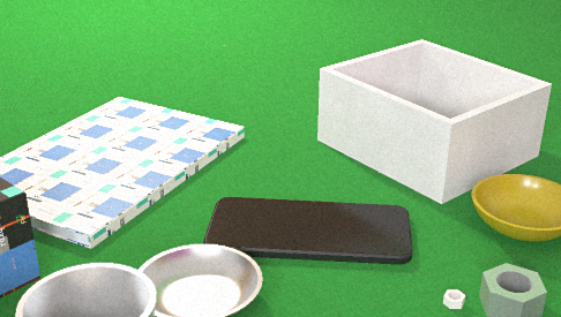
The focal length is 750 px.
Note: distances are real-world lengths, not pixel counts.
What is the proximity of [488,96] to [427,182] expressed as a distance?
0.485 ft

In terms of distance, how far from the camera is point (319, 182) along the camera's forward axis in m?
0.663

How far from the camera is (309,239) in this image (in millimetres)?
568

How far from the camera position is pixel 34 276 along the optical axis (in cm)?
53.3

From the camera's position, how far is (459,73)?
75.0 cm

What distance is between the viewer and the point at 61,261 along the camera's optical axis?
55.7 centimetres

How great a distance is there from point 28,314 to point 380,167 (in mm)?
370

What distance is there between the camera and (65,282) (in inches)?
16.11

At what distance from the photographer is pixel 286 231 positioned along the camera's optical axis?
0.578 metres

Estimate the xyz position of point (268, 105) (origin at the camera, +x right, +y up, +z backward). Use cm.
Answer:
(-1.3, 5.7, -81.5)

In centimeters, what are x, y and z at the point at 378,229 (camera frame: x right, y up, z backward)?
(7.6, -5.6, -58.0)

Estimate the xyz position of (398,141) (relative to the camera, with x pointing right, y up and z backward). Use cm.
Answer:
(10.3, 1.5, -65.0)

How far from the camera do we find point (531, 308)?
0.488 metres

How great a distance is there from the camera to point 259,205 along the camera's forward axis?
612mm
